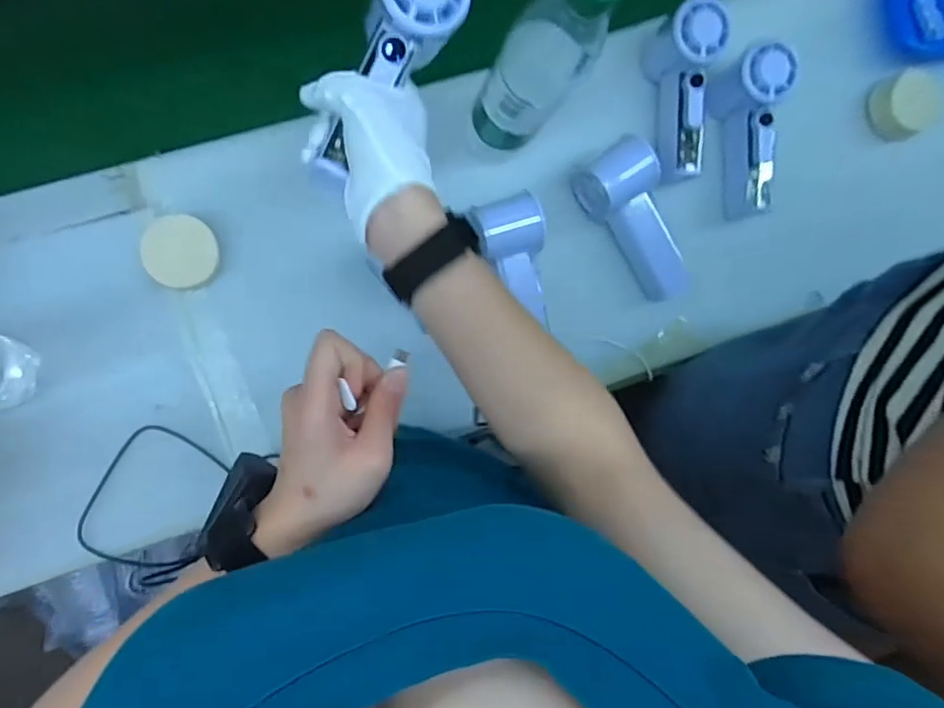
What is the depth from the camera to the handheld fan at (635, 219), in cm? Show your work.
Edge pixels: (590, 161), (680, 292)
Real span across the view ≈ 15.2 cm
Apparent span = √((680 - 590)² + (292 - 161)²) = 159 px
Focal length ≈ 560 px
Distance = focal length · real span / apparent span = 560 · 15.2 / 159 = 53.5 cm
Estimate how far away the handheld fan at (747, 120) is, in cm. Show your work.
Edge pixels: (766, 42), (729, 221)
Real span across the view ≈ 17.8 cm
Apparent span = √((766 - 729)² + (221 - 42)²) = 183 px
Distance = focal length · real span / apparent span = 560 · 17.8 / 183 = 54.5 cm
